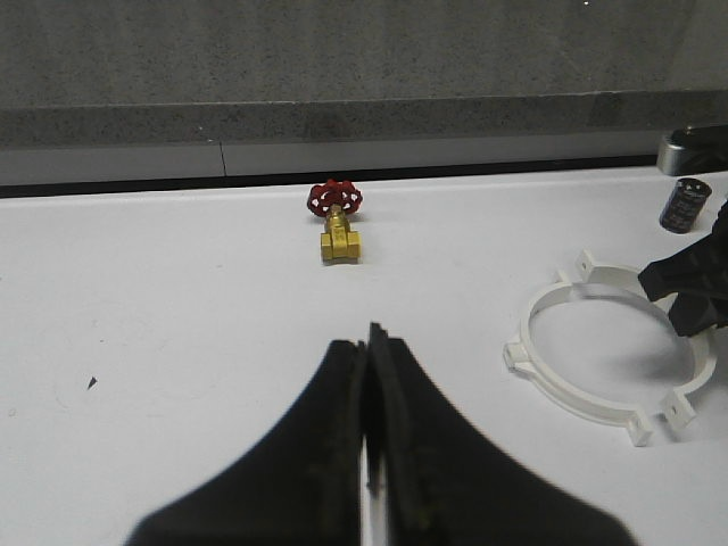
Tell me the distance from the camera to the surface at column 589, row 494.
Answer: 34.8 cm
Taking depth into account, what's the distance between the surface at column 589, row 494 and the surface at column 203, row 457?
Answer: 24.3 cm
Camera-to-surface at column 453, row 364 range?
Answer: 41.8 cm
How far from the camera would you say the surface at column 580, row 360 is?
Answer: 42.4 cm
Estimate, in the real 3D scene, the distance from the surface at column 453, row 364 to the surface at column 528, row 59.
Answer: 34.4 cm
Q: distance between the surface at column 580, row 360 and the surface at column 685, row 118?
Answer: 31.1 cm
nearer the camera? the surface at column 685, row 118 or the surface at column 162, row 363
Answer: the surface at column 162, row 363
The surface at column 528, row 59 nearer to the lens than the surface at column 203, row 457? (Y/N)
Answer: N
